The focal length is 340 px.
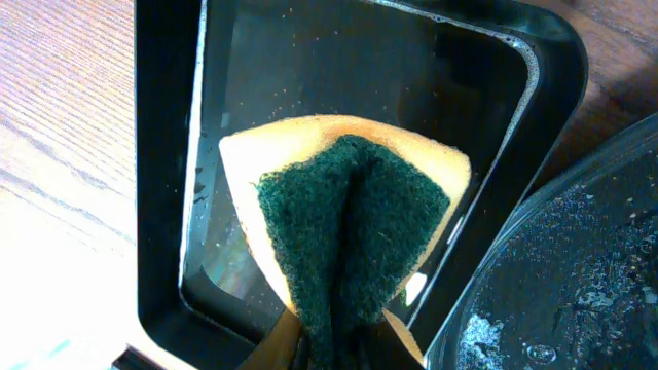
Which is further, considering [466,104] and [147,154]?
[147,154]

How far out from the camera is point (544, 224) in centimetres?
16.3

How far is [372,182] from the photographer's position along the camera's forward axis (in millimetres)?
70

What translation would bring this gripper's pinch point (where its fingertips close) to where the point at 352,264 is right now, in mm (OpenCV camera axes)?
(5, -17, -23)

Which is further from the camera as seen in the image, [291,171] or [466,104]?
[466,104]

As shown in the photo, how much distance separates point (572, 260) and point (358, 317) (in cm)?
14.8

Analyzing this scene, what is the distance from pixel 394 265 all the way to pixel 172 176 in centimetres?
20.4

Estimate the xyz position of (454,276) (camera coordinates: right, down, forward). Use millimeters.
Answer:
(68, 51, 186)

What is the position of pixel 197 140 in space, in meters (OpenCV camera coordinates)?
(-0.091, -0.031, 0.224)

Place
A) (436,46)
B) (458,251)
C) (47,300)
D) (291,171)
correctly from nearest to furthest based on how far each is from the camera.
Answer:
(291,171)
(436,46)
(458,251)
(47,300)

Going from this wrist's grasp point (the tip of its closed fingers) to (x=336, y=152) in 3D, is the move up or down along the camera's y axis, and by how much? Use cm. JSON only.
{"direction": "up", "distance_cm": 4.1}

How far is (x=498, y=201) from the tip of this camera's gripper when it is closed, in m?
0.11

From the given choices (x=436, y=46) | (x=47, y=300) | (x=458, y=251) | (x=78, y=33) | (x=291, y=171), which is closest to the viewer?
(x=291, y=171)

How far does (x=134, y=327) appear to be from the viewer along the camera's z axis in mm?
337

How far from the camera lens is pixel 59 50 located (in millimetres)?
238

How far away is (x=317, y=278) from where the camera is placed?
71mm

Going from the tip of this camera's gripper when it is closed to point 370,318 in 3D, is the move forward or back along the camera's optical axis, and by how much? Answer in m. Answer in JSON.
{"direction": "back", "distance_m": 0.025}

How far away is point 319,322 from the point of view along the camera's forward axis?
7.0 centimetres

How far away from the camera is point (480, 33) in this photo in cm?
14.7

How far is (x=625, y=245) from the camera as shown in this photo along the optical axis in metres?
0.15

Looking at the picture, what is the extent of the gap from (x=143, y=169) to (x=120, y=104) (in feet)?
0.21

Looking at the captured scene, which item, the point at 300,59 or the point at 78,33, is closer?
the point at 300,59

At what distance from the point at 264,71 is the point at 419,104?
8.9cm

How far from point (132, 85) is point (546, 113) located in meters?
0.25

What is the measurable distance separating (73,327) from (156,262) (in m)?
0.24

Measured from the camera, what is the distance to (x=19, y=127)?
0.29m

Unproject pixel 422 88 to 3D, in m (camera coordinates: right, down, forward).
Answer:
(0.044, -0.047, 0.163)
